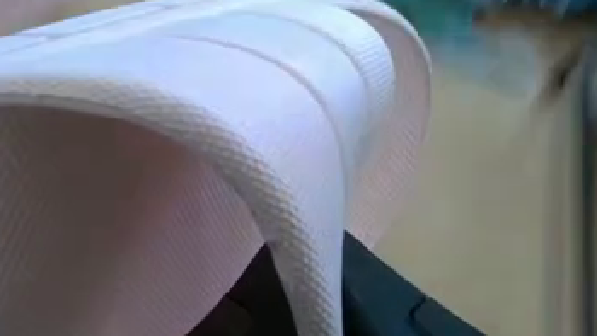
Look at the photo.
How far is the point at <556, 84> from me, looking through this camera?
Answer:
about 55.8 centimeters
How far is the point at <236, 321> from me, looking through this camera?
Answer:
about 6.8 centimeters
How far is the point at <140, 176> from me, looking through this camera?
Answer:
about 11.8 centimeters
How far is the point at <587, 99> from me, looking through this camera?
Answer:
about 55.6 centimeters
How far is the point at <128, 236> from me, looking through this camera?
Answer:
about 12.5 centimeters
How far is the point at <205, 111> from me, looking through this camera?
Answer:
about 6.6 centimeters
